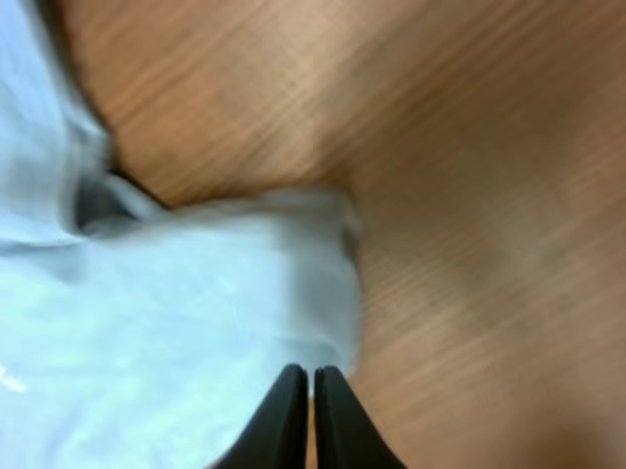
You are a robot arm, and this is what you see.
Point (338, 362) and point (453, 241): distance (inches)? 2.8 in
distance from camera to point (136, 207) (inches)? 6.4 in
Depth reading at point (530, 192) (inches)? 5.6 in
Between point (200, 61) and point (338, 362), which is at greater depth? point (338, 362)
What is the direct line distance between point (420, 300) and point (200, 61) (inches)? 4.6 in
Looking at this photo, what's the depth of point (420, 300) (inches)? 6.5 in
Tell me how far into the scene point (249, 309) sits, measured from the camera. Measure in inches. 6.8 in
